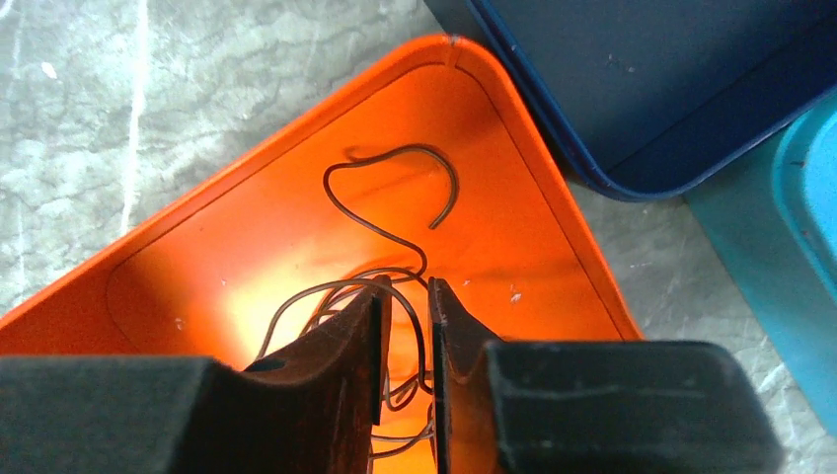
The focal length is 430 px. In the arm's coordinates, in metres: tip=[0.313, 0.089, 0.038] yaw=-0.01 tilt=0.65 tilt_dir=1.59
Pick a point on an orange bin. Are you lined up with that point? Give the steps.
Orange bin: at (247, 158)
Going straight down, the gripper lands at: (414, 265)
Error right in the image ~ -0.041 m
Error up in the image ~ 0.047 m
Image right, in the arm's axes = (cos(yaw), sin(yaw)) = (cos(-0.01), sin(-0.01)) = (1.000, -0.010)
Image up, in the arm's axes = (-sin(yaw), cos(yaw)) = (0.010, 1.000)
Move = error right * image right + error up * image up = -0.041 * (1.000, -0.010) + 0.047 * (0.010, 1.000) = (-0.041, 0.047) m
New position = tip + move = (0.313, 0.089) + (-0.041, 0.047) = (0.272, 0.136) m
Length of the move = sqrt((-0.041)**2 + 0.047**2) = 0.062 m
Lined up (within 0.02 m)? 0.062 >= 0.02, so no
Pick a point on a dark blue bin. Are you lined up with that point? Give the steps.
Dark blue bin: at (671, 79)
Going straight down, the gripper lands at: (414, 265)
Error right in the image ~ 0.096 m
Error up in the image ~ 0.073 m
Image right, in the arm's axes = (cos(yaw), sin(yaw)) = (cos(-0.01), sin(-0.01)) = (1.000, -0.010)
Image up, in the arm's axes = (-sin(yaw), cos(yaw)) = (0.010, 1.000)
Move = error right * image right + error up * image up = 0.096 * (1.000, -0.010) + 0.073 * (0.010, 1.000) = (0.097, 0.072) m
New position = tip + move = (0.313, 0.089) + (0.097, 0.072) = (0.410, 0.161) m
Length of the move = sqrt(0.097**2 + 0.072**2) = 0.121 m
Lined up (within 0.02 m)? 0.121 >= 0.02, so no
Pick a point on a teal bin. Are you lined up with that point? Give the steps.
Teal bin: at (799, 197)
Going straight down, the gripper lands at: (414, 265)
Error right in the image ~ 0.106 m
Error up in the image ~ 0.036 m
Image right, in the arm's axes = (cos(yaw), sin(yaw)) = (cos(-0.01), sin(-0.01)) = (1.000, -0.010)
Image up, in the arm's axes = (-sin(yaw), cos(yaw)) = (0.010, 1.000)
Move = error right * image right + error up * image up = 0.106 * (1.000, -0.010) + 0.036 * (0.010, 1.000) = (0.106, 0.035) m
New position = tip + move = (0.313, 0.089) + (0.106, 0.035) = (0.419, 0.124) m
Length of the move = sqrt(0.106**2 + 0.035**2) = 0.112 m
Lined up (within 0.02 m)? 0.112 >= 0.02, so no
